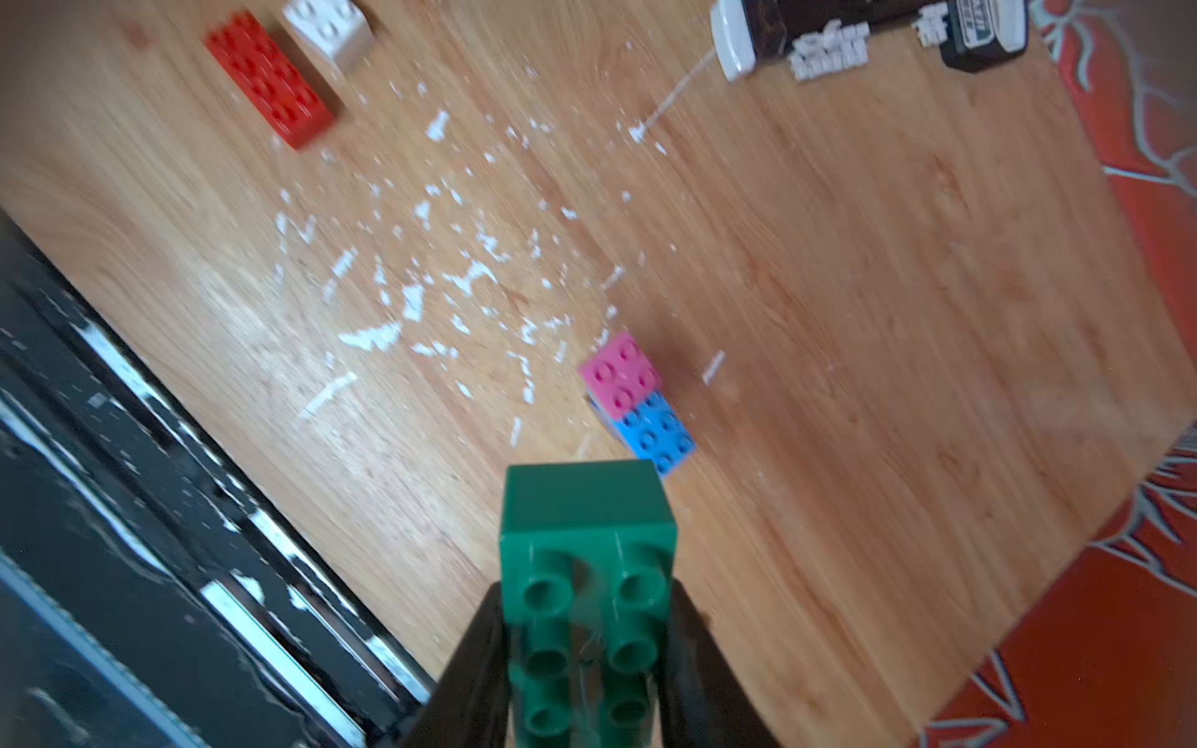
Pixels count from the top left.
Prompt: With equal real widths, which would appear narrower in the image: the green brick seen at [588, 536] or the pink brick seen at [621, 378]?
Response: The pink brick

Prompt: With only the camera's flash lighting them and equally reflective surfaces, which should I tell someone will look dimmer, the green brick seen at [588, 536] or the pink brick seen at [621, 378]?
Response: The pink brick

